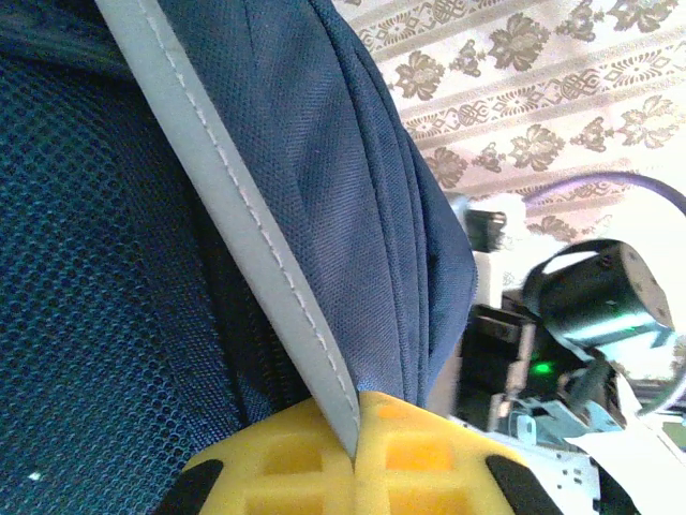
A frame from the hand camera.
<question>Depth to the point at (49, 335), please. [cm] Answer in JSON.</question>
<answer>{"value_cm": 7.4}</answer>
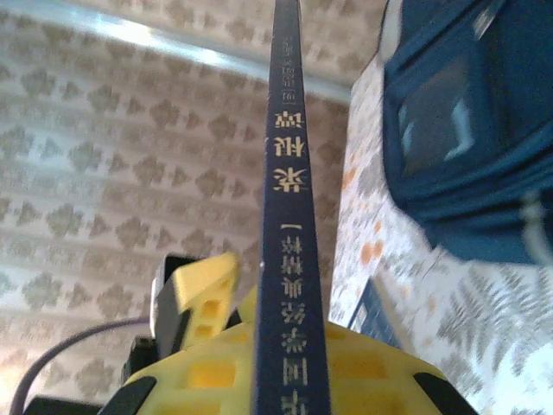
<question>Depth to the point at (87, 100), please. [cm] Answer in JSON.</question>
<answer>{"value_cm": 74.4}</answer>
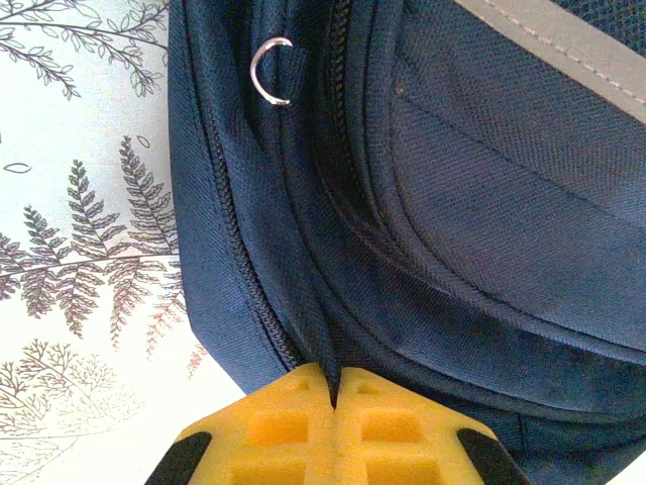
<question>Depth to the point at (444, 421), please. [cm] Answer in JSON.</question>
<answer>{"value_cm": 6.9}</answer>
